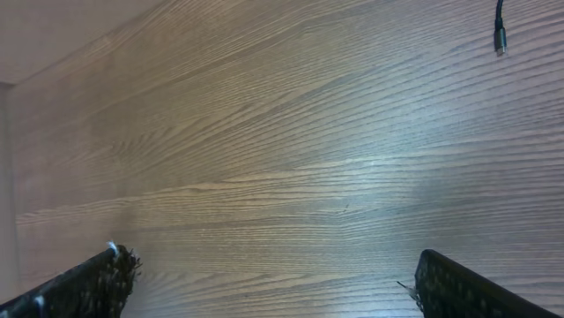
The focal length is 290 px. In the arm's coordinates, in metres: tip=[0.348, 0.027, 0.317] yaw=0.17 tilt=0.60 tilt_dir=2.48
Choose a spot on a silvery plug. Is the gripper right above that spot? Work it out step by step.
Silvery plug: pixel (500, 37)
Where the gripper would land: (380, 183)
Error right in the image ~ 0.134 m
Error up in the image ~ 0.176 m
Image right, in the arm's axes = (cos(yaw), sin(yaw)) = (cos(0.17), sin(0.17)) = (0.986, 0.169)
Image up, in the arm's axes = (-sin(yaw), cos(yaw)) = (-0.169, 0.986)
Move = error right * image right + error up * image up = 0.134 * (0.986, 0.169) + 0.176 * (-0.169, 0.986) = (0.102, 0.196) m
Goal = tip + move = (0.348, 0.027) + (0.102, 0.196) = (0.450, 0.223) m
Distance to move = sqrt(0.102**2 + 0.196**2) = 0.221 m
Lined up (within 0.02 m)? 0.221 >= 0.02, so no
